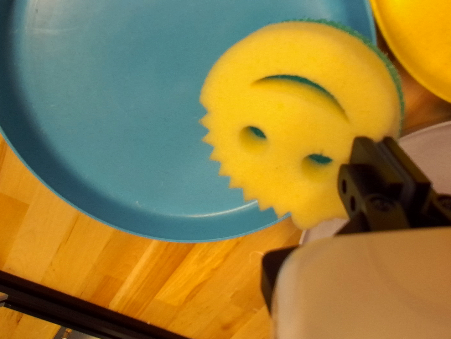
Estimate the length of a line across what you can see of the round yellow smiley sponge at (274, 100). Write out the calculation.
Actual size ≈ 7.4 cm
Edges: (215, 63), (351, 148)
Apparent size = √((351 - 215)² + (148 - 63)²) = 160 px
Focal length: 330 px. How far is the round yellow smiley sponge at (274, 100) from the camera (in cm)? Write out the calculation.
Distance from the camera = focal length × actual size / apparent size = 330 × 7.4 / 160 = 15.3 cm
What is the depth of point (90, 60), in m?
0.22
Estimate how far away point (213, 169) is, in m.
0.27
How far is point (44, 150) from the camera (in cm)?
24.7
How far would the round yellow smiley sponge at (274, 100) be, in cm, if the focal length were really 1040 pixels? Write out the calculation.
Distance from the camera = focal length × actual size / apparent size = 1040 × 7.4 / 160 = 48.1 cm
